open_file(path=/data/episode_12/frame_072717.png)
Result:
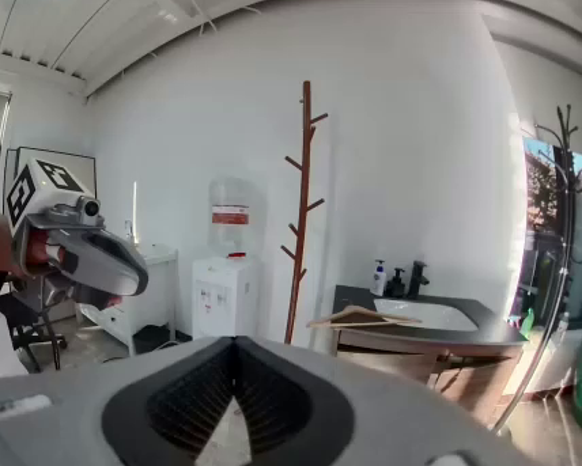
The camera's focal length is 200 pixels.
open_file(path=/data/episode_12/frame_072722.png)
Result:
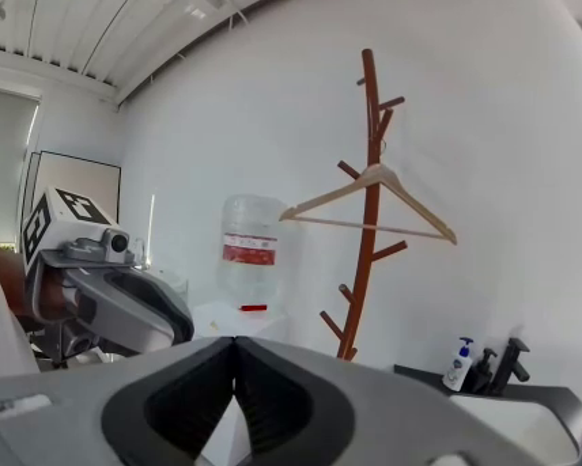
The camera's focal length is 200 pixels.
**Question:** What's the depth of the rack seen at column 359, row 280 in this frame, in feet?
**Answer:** It's roughly 1.6ft from the lens.

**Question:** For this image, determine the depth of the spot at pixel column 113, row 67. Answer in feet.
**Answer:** The depth is 4.5ft.

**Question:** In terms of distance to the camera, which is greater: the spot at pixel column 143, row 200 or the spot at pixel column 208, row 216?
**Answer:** It's the spot at pixel column 143, row 200.

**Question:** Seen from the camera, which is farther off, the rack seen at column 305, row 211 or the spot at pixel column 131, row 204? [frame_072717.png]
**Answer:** It would be the spot at pixel column 131, row 204.

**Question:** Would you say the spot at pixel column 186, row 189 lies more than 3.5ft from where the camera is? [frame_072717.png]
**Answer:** Yes.

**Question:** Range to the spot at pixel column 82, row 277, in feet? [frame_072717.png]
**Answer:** It's about 0.4ft away.

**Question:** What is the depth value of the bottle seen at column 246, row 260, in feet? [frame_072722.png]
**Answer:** I'd say 2.4ft.

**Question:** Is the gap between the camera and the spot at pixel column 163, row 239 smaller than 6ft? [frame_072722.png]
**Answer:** Yes.

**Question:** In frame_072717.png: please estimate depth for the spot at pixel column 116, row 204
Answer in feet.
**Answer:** 5.3ft.

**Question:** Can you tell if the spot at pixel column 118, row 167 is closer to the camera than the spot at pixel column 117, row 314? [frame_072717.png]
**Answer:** No.

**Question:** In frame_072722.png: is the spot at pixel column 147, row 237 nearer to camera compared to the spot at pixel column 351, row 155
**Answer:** No.

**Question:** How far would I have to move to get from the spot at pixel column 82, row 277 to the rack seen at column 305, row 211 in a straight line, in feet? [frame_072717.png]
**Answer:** Somewhere around 2.7ft.

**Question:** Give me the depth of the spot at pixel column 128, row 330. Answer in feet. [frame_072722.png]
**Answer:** About 0.3ft.

